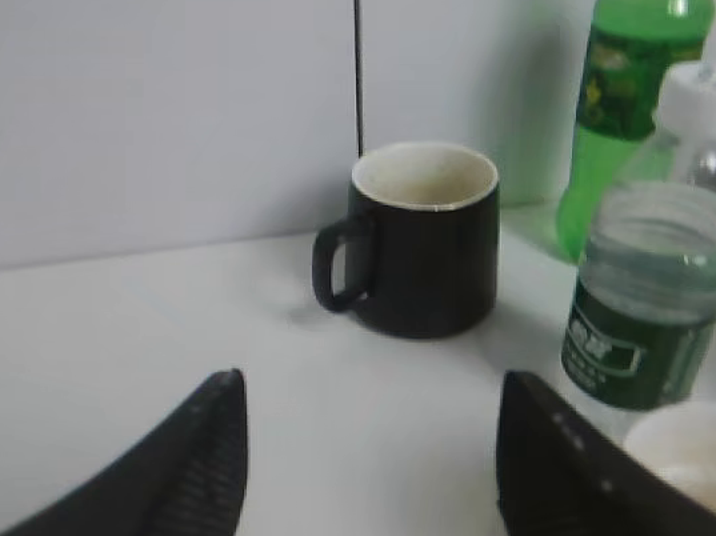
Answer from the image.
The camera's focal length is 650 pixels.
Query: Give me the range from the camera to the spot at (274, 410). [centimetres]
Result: Roughly 33.0 centimetres
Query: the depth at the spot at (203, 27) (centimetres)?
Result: Roughly 38.4 centimetres
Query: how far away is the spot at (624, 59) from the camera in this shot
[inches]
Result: Roughly 14.1 inches
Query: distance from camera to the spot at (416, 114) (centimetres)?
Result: Roughly 44.3 centimetres
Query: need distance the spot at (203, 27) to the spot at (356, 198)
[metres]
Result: Roughly 0.141 metres
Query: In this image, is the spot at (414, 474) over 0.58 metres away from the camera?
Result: No
